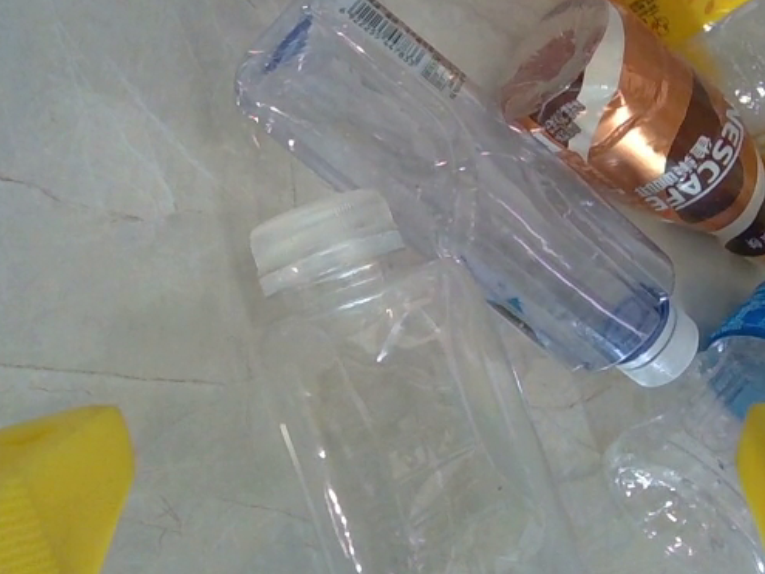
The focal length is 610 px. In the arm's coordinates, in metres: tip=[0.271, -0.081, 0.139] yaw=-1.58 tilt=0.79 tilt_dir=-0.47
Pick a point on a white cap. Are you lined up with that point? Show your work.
White cap: pixel (342, 229)
Going straight down, the gripper lands at: (278, 392)
Error right in the image: about 0.002 m
Error up in the image: about 0.044 m
Image right, in the arm's axes = (cos(yaw), sin(yaw)) = (cos(-1.58), sin(-1.58)) = (-0.009, -1.000)
Image up, in the arm's axes = (-sin(yaw), cos(yaw)) = (1.000, -0.009)
Move = error right * image right + error up * image up = 0.002 * (-0.009, -1.000) + 0.044 * (1.000, -0.009) = (0.044, -0.002) m
Goal = tip + move = (0.271, -0.081) + (0.044, -0.002) = (0.315, -0.083) m
Length of the move = sqrt(0.044^2 + (-0.002)^2) = 0.044 m
Lined up (within 0.02 m)? 0.044 >= 0.02, so no
